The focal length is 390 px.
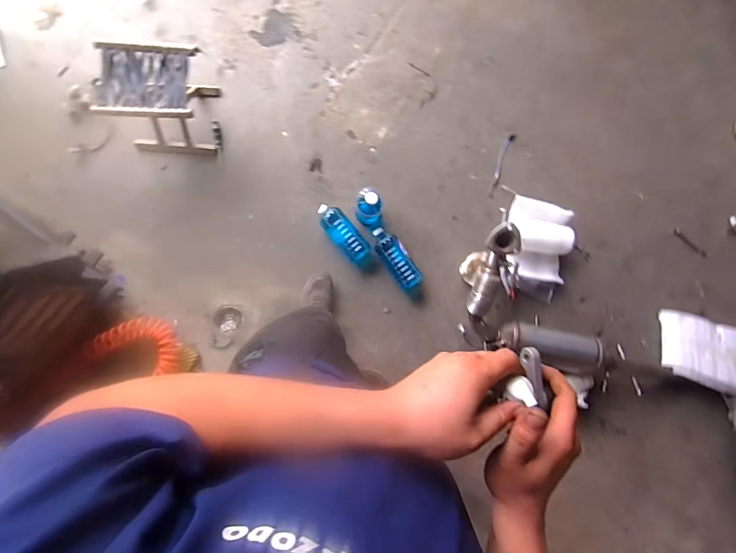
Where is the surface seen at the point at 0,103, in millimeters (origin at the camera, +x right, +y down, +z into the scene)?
(-1246, -585, 1325)

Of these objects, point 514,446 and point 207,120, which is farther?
point 207,120

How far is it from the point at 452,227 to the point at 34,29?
5.459ft

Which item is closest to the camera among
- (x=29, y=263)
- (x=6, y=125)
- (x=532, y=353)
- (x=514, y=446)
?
(x=514, y=446)

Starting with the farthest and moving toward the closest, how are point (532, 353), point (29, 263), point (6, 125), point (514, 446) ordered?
point (6, 125)
point (29, 263)
point (532, 353)
point (514, 446)

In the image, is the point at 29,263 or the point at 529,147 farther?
the point at 529,147

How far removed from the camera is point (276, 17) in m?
1.474

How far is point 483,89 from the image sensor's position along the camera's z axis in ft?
5.253

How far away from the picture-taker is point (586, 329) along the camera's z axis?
1.517 metres

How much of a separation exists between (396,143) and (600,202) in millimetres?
817

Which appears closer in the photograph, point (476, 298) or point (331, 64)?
point (476, 298)

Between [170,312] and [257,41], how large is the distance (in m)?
1.059

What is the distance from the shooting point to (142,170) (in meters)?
1.409

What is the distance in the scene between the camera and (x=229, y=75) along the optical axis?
4.722 feet

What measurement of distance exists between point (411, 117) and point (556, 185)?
2.077ft

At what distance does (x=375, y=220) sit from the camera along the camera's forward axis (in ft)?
4.611

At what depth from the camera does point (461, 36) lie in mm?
1557

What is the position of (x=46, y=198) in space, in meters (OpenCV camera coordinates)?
(-1.080, -0.262, 1.313)

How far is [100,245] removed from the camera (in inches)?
54.30

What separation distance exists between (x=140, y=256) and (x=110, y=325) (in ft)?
0.865

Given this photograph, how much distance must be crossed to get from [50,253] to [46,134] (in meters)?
0.551

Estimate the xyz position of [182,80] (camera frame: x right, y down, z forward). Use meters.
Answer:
(-0.571, -0.602, 1.202)

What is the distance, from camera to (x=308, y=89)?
146.7 centimetres
